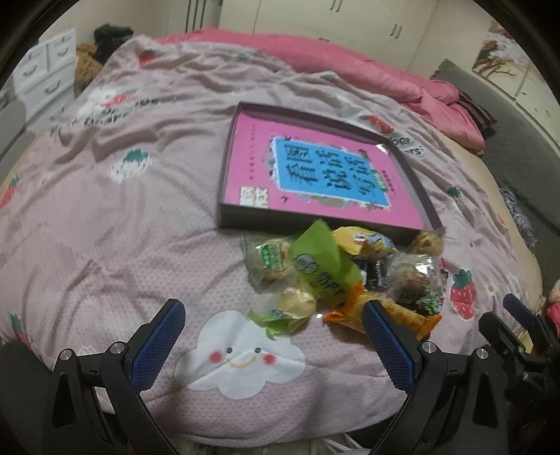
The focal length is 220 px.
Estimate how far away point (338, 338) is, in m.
0.172
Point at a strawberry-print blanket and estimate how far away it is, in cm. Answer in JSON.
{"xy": [107, 215], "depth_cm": 17.3}
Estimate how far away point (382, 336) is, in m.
0.085
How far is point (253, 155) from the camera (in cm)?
26.6
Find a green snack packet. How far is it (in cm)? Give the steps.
Location: (323, 266)
Edges: (302, 281), (343, 251)
Size in pixels = √((343 − 302)² + (281 − 251)²) = 51 px
Real size ≈ 3.8 cm
Depth = focal length × real size / size in pixels = 220 × 3.8 / 51 = 16.4 cm
